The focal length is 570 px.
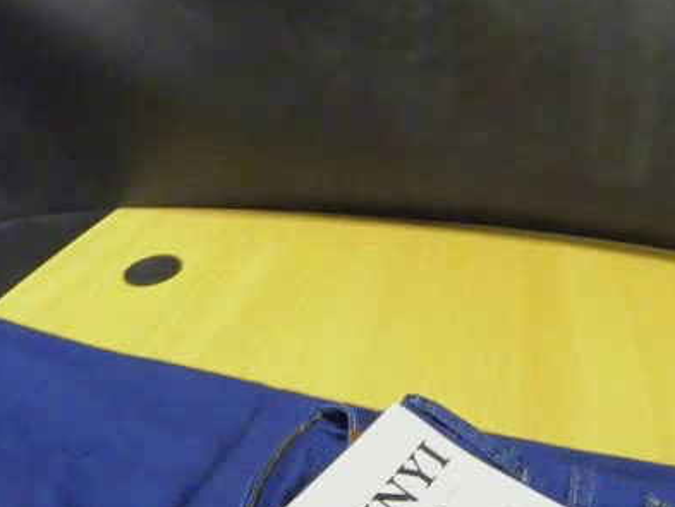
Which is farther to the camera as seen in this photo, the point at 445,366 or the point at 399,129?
the point at 399,129

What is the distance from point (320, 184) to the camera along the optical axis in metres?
0.411

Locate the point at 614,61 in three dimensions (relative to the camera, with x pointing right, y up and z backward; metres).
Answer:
(0.173, 0.143, -0.295)

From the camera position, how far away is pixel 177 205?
17.38 inches

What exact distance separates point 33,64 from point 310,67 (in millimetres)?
213

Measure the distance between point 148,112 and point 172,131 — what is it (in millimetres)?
25

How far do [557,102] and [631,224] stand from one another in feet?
0.386

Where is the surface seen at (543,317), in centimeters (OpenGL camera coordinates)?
(11.5, -3.6, -29.0)

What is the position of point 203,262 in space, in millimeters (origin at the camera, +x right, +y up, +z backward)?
(-88, -5, -356)

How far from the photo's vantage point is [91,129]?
399mm

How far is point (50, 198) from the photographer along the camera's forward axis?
444mm

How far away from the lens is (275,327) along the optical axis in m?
0.288

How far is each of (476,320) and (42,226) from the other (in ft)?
1.305

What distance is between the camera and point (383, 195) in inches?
15.92

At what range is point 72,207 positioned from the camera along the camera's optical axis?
0.448 meters

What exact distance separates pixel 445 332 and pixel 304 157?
7.44 inches

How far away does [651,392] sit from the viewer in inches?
9.09

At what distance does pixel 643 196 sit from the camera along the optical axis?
13.83 inches

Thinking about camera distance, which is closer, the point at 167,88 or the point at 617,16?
the point at 617,16

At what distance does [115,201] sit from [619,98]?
0.398m
